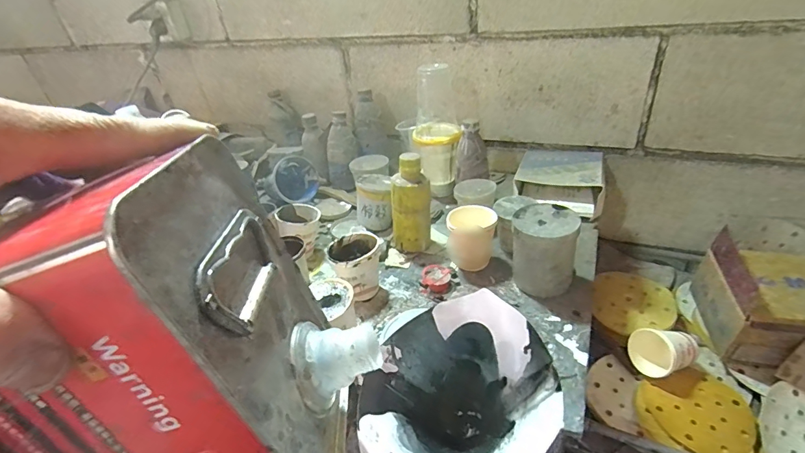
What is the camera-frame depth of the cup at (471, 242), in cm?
62.4
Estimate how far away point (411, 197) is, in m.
0.626
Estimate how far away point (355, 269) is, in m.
0.572
